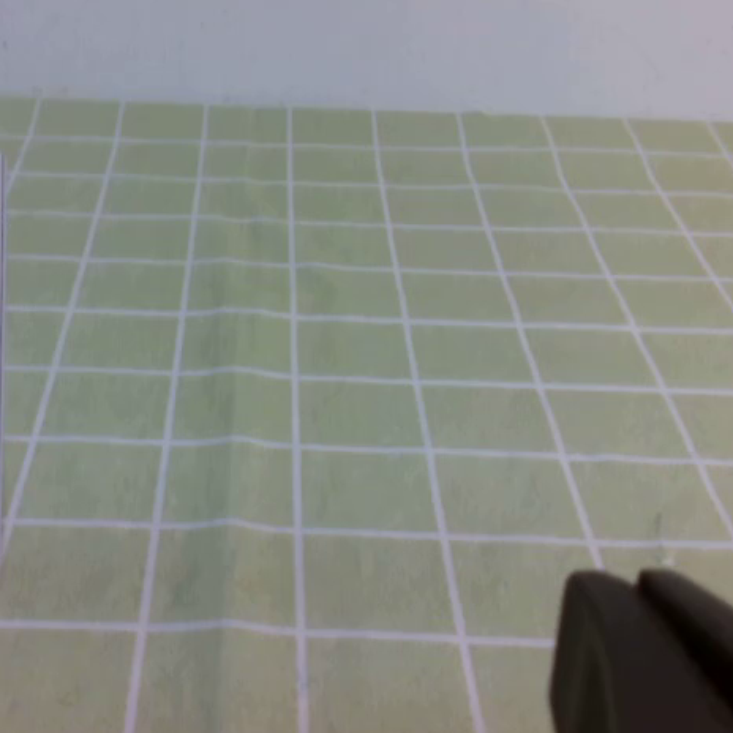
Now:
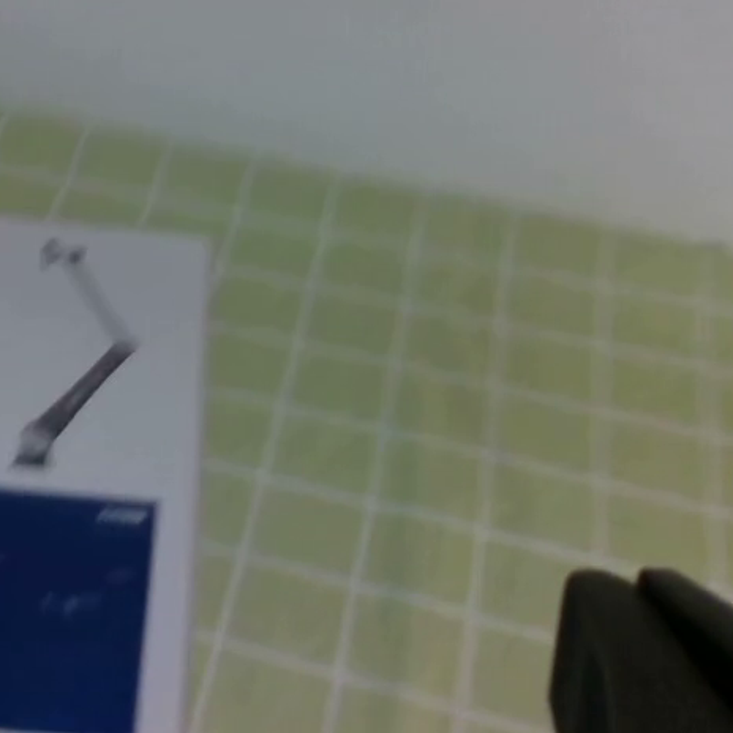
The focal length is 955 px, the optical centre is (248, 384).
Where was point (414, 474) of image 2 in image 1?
[225, 289]
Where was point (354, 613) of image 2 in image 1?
[177, 394]
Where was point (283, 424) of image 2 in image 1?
[87, 270]
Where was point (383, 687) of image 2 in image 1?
[214, 444]
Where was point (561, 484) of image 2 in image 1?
[368, 277]
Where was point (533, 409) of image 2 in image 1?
[332, 232]
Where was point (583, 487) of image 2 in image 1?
[389, 277]
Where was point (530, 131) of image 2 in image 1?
[285, 21]
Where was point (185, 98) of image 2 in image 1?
out of view
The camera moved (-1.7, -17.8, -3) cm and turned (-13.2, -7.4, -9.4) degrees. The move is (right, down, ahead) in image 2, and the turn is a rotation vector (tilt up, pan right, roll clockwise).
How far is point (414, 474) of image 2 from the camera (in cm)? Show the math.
Match in image 1: (225, 289)
Lens distortion: small
With the camera's turn undone = (225, 289) rotated by (13.2, 7.4, 9.4) degrees = (386, 65)
Parallax in y = 65 − 474 = -409 px
Pixels from centre = 65 − 384 = -319 px
Depth = (focal length × move down − pixels from centre × move ahead) / parallax = (955 × (-17.8) − (-319) × (-3)) / (-409) = (-16999 − 957) / (-409) = -17956 / (-409) = 43.9 cm
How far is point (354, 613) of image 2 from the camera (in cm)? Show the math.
Match in image 1: (177, 394)
Lens distortion: small
With the camera's turn undone = (177, 394) rotated by (13.2, 7.4, 9.4) degrees = (318, 169)
Parallax in y = 169 − 613 = -444 px
Pixels from centre = 169 − 384 = -215 px
Depth = (focal length × move down − pixels from centre × move ahead) / parallax = (955 × (-17.8) − (-215) × (-3)) / (-444) = (-16999 − 645) / (-444) = -17644 / (-444) = 39.7 cm
